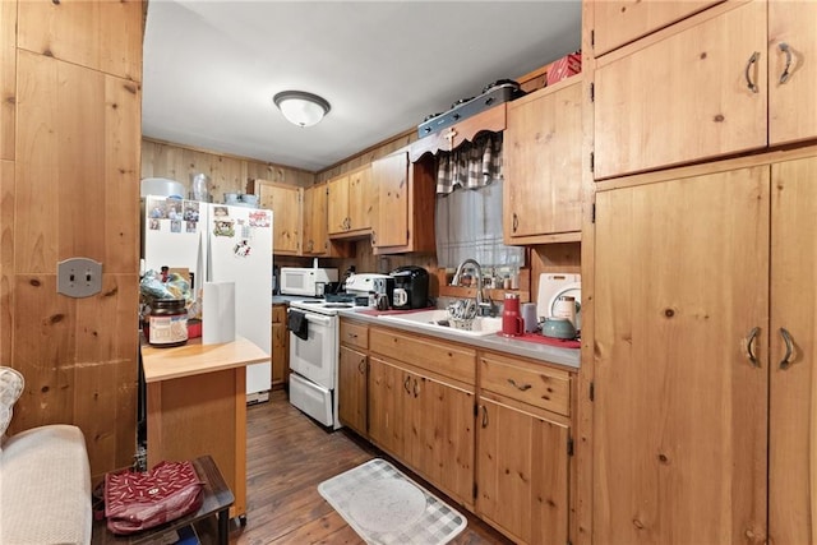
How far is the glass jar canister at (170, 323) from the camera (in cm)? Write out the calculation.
Edge pixels: (167, 299), (167, 347)
Real span ≈ 20.8 cm
Apparent span = 347 - 299 = 48 px
Focal length ≈ 350 px
Distance = focal length × real span / apparent span = 350 × 20.8 / 48 = 151.7 cm
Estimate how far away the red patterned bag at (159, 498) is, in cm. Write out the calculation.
Edge pixels: (104, 507), (202, 486)
Real span ≈ 29.2 cm
Apparent span = √((202 - 104)² + (507 - 486)²) = 100 px
Distance = focal length × real span / apparent span = 350 × 29.2 / 100 = 102.2 cm
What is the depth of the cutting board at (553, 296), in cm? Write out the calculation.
Edge pixels: (578, 273), (578, 330)
Real span ≈ 31.6 cm
Apparent span = 330 - 273 = 57 px
Distance = focal length × real span / apparent span = 350 × 31.6 / 57 = 194.0 cm
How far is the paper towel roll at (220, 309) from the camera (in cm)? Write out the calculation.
Edge pixels: (218, 281), (218, 344)
Real span ≈ 28.8 cm
Apparent span = 344 - 281 = 63 px
Distance = focal length × real span / apparent span = 350 × 28.8 / 63 = 160.0 cm
